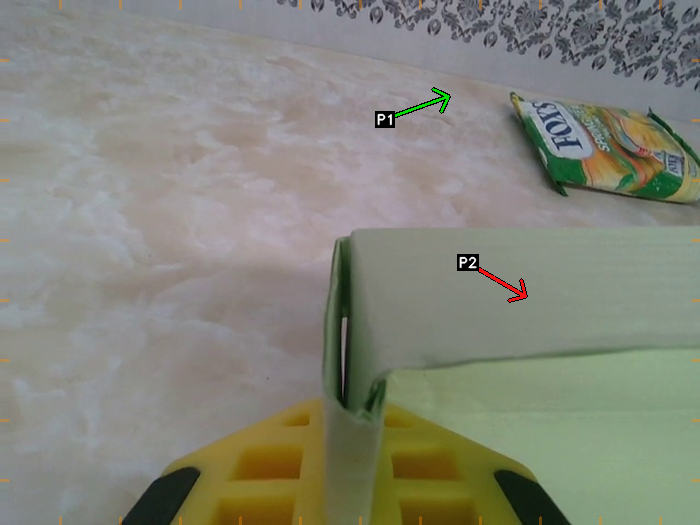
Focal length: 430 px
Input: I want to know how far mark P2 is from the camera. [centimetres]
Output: Approximately 6.0 centimeters.
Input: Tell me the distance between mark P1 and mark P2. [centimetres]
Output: Looks like 40.3 centimeters.
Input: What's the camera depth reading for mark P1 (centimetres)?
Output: Maybe 41.8 centimeters.
